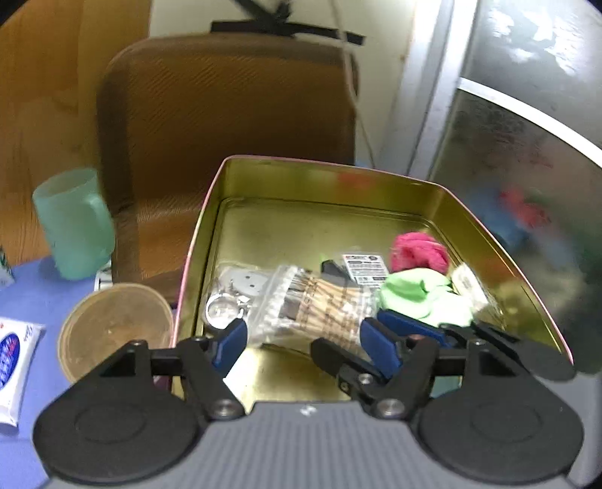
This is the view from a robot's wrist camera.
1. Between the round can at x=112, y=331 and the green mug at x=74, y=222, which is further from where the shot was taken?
As for the green mug at x=74, y=222 and the round can at x=112, y=331, the farther away is the green mug.
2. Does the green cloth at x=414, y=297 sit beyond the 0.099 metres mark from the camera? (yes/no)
Yes
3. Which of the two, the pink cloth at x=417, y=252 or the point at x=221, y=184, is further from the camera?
Between the point at x=221, y=184 and the pink cloth at x=417, y=252, the one that lies farther from the camera is the point at x=221, y=184.
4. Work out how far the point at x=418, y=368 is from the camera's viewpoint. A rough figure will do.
Relative to the camera, the point at x=418, y=368 sits at a depth of 0.08 metres.
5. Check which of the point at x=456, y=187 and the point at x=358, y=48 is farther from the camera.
Out of the point at x=456, y=187 and the point at x=358, y=48, the one further from the camera is the point at x=456, y=187.
